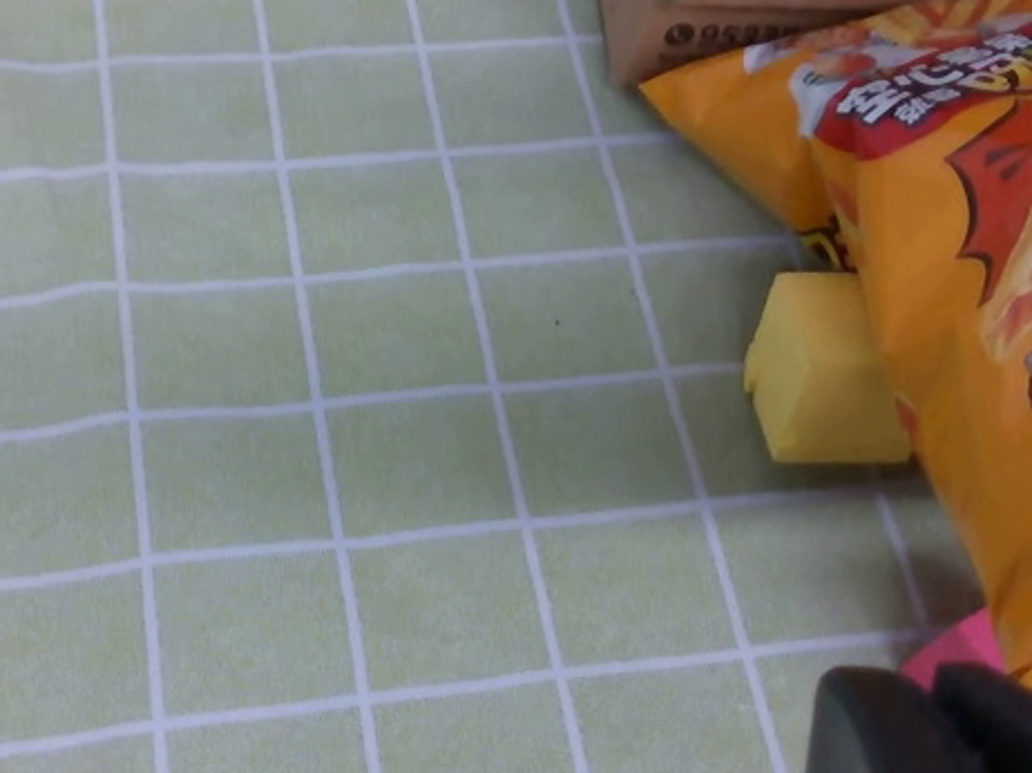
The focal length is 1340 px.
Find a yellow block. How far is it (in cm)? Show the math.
Position in the image: (820, 374)
Opposite edges: (781, 273), (844, 464)
Size in the image = √((844 − 781)² + (464 − 273)²) = 201 px
Real size ≈ 5.3 cm
Depth = focal length × real size / size in the image = 1340 × 5.3 / 201 = 35.3 cm
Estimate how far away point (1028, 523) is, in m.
0.251
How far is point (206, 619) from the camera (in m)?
0.333
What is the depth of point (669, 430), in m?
0.369
